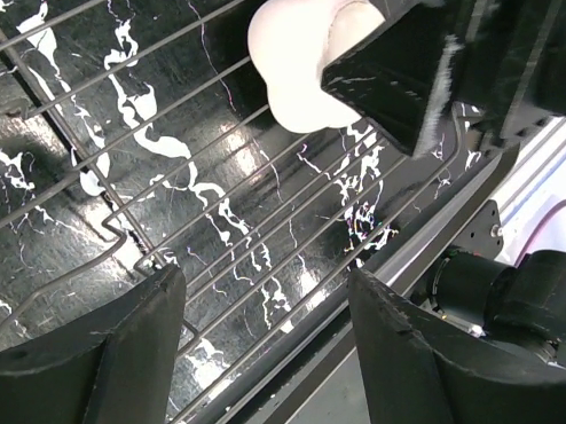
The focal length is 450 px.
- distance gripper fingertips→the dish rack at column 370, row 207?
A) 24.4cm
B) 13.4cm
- A
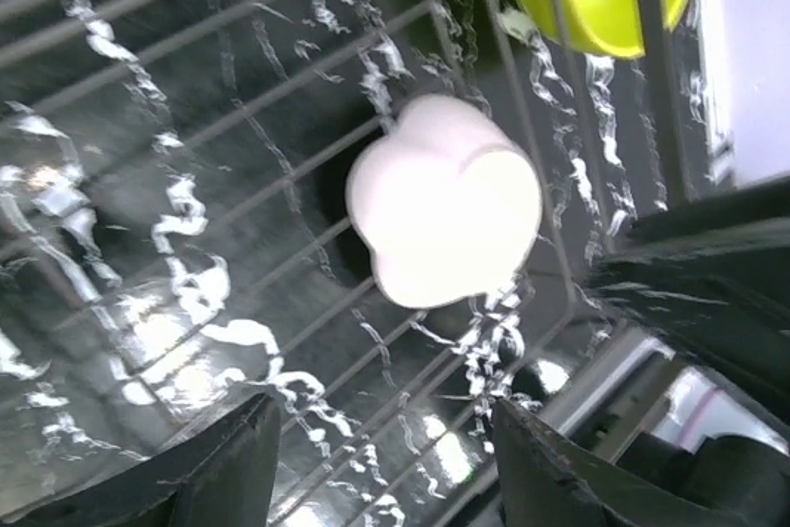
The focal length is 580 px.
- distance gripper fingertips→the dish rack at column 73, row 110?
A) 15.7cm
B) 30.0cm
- A
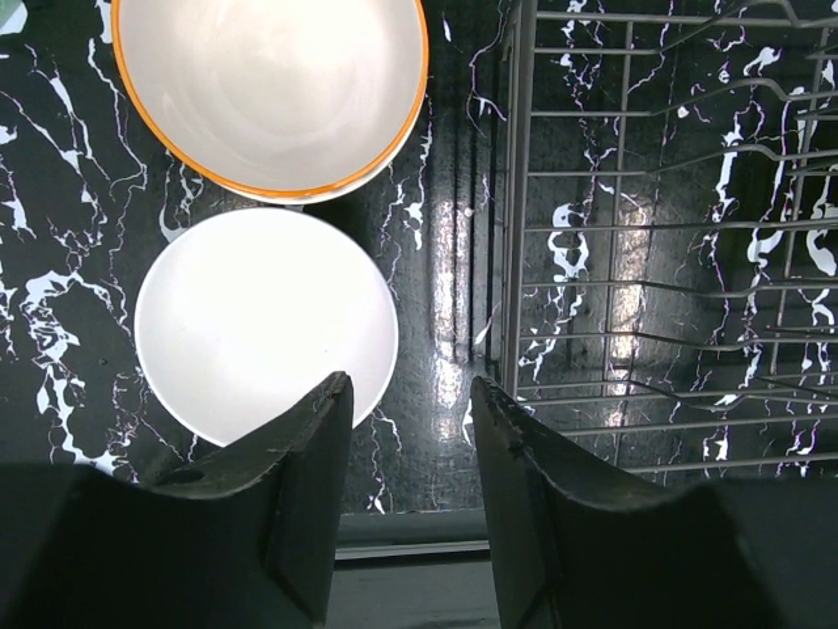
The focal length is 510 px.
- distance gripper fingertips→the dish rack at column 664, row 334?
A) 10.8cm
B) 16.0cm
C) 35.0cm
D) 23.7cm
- D
